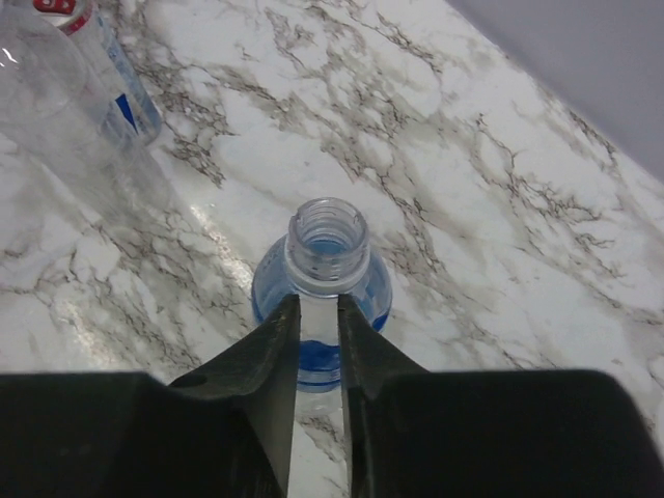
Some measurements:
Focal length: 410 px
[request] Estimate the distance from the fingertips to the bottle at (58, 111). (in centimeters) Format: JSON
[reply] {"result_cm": 19.2}
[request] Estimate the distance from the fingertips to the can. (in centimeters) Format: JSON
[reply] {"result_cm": 25.6}
